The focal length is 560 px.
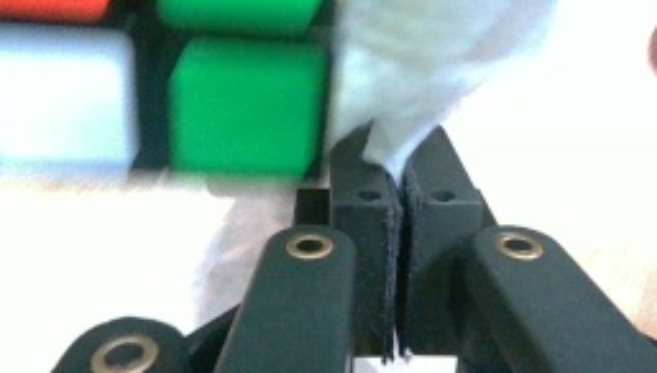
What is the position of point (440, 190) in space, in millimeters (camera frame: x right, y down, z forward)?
(17, 0, 84)

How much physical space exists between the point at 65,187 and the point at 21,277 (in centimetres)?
3.3

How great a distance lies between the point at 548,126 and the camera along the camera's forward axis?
23.8 cm

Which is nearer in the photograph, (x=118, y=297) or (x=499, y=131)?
(x=118, y=297)

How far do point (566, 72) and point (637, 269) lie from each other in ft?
0.349

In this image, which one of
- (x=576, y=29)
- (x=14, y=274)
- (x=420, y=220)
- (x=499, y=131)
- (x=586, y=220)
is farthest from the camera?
(x=576, y=29)

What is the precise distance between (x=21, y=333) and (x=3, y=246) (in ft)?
0.095

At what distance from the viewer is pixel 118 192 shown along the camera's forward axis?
18.3 centimetres

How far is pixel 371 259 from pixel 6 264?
127mm

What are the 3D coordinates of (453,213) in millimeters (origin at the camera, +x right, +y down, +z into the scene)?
(18, 4, 81)

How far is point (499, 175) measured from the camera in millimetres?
216

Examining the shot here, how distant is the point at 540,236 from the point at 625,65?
0.244 metres

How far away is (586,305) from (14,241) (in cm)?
16.1

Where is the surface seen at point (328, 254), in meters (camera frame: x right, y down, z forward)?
(0.000, 0.009, 0.073)

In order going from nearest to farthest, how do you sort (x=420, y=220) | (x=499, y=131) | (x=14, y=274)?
(x=420, y=220) → (x=14, y=274) → (x=499, y=131)

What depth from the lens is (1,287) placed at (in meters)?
0.158

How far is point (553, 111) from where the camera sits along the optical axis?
0.245 metres

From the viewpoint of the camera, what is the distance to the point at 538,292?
0.212 feet

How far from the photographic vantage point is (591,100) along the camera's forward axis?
0.253 m

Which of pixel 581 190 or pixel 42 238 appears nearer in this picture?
pixel 42 238

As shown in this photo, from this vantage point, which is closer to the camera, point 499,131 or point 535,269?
point 535,269

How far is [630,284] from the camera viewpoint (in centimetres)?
19.5

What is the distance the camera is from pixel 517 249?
0.247ft
